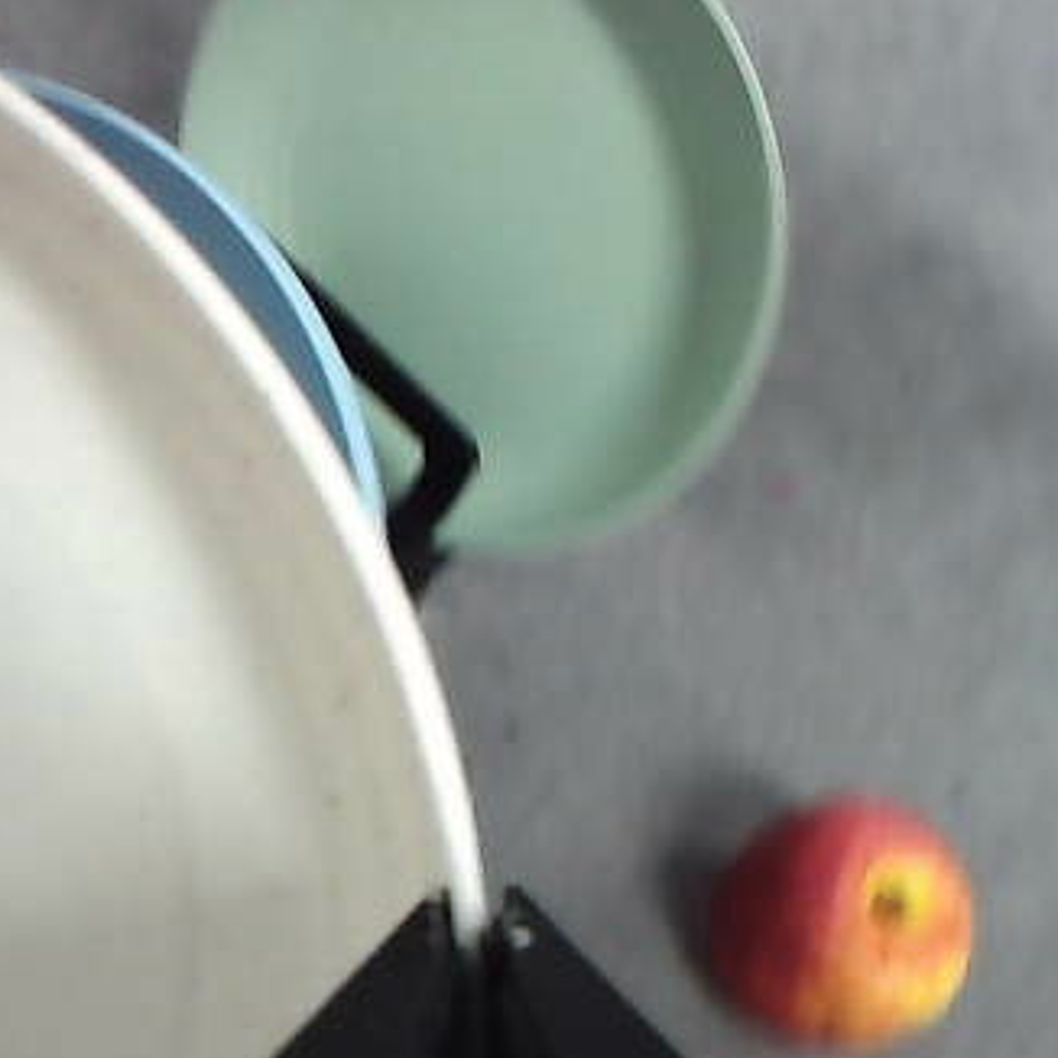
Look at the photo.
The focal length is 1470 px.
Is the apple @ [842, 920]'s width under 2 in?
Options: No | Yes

No

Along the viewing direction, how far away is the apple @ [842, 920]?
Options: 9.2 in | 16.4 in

16.4 in

